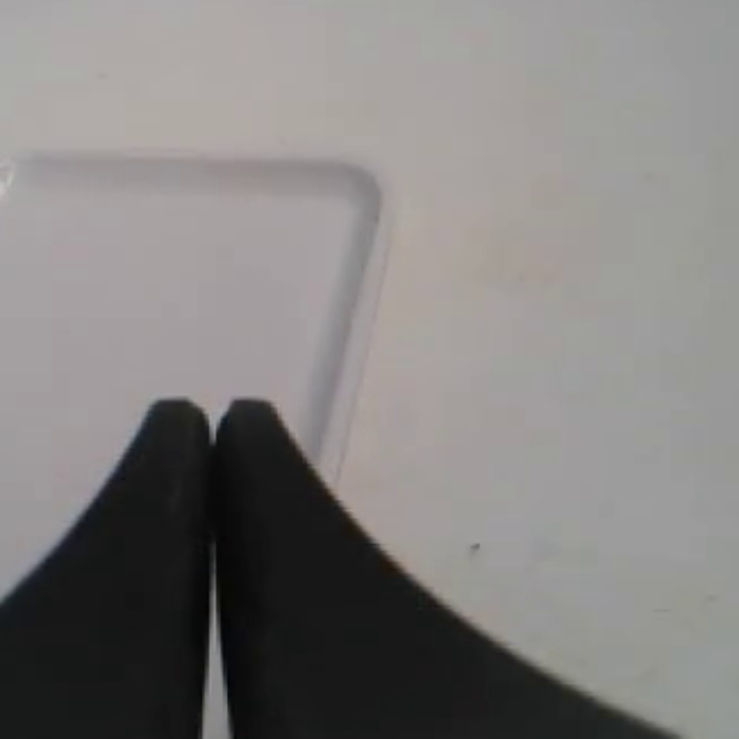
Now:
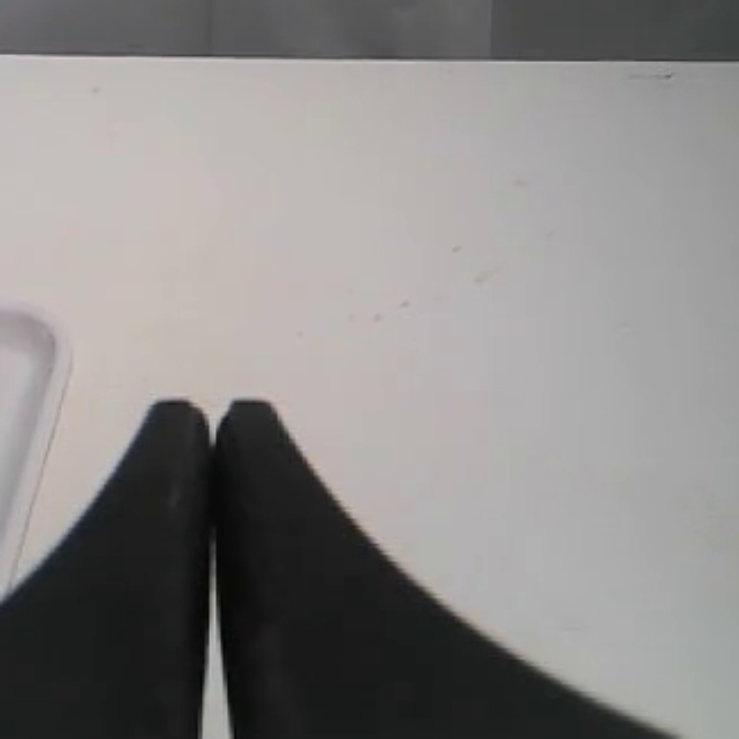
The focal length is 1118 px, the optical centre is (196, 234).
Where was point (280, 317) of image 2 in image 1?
[627, 158]
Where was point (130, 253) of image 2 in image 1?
[453, 96]
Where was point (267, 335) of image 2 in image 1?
[612, 178]
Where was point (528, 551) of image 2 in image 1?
out of view
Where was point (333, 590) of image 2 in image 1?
on the gripper
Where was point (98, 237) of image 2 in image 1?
[417, 81]
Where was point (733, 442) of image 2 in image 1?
out of view
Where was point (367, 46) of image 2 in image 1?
out of view
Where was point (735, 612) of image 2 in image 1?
out of view
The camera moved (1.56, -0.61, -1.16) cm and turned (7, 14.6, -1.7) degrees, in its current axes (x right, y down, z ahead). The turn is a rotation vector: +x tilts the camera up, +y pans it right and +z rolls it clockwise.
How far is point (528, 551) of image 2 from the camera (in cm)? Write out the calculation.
Match in image 1: out of view, so can't triangulate
Estimated depth ≈ 38.8 cm
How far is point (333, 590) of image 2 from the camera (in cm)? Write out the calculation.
Match in image 1: it moves with the camera, so can't triangulate
Estimated depth ≈ 7.8 cm
